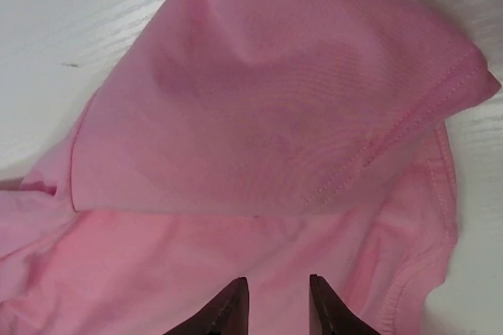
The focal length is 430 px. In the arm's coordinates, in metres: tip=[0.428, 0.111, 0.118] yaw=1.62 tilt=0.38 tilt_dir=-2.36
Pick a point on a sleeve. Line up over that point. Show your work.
Sleeve: at (377, 98)
Going straight down, the gripper lands at: (309, 213)
Gap right in the picture ≈ 0.024 m
Gap up in the picture ≈ 0.050 m
Picture right, in the arm's axes = (cos(yaw), sin(yaw)) = (cos(1.62), sin(1.62)) = (-0.049, 0.999)
Picture up, in the arm's axes = (-sin(yaw), cos(yaw)) = (-0.999, -0.049)
Move = gap right * picture right + gap up * picture up = 0.024 * (-0.049, 0.999) + 0.050 * (-0.999, -0.049) = (-0.051, 0.022) m
New position = tip + move = (0.428, 0.111) + (-0.051, 0.022) = (0.377, 0.133) m
Distance to move = sqrt((-0.051)^2 + 0.022^2) = 0.056 m
Lined up already (within 0.02 m)? 0.056 >= 0.02, so no
